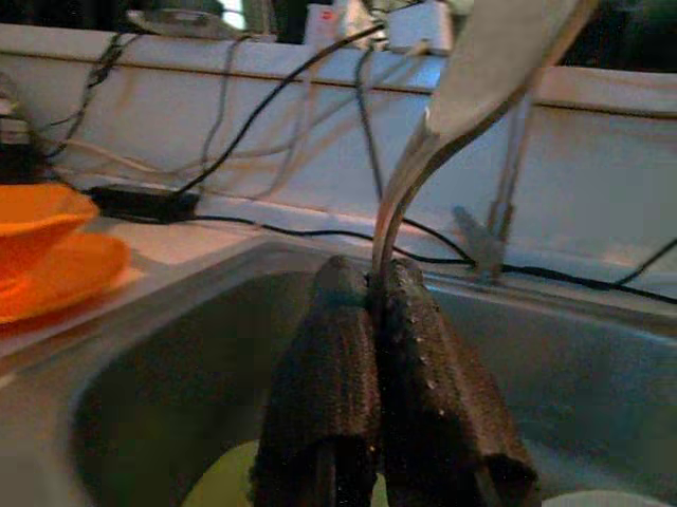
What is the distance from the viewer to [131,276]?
0.366m

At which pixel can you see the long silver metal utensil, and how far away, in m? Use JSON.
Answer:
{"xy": [465, 100], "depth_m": 0.076}

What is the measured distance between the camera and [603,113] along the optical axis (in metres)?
0.440

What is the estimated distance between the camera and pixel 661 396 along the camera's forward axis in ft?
1.228

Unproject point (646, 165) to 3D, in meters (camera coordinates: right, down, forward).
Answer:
(0.325, -0.086, 0.441)

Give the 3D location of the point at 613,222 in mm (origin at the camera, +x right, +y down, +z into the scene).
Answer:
(306, -28, 467)

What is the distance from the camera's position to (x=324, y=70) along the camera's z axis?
0.490 meters

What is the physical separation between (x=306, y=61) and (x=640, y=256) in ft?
1.413

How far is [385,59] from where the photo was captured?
1.500ft

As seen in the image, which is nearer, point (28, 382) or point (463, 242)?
point (28, 382)

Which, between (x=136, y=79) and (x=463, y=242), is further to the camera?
(x=136, y=79)

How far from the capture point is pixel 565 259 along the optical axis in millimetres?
489

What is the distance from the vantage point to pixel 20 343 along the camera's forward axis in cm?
24.1

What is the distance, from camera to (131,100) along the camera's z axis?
588 mm

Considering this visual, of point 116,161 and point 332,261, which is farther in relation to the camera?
point 116,161

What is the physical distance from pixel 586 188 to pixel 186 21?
1.618 ft

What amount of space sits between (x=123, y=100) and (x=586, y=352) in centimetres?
65.0

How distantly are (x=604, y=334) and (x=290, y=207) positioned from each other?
38.4 centimetres
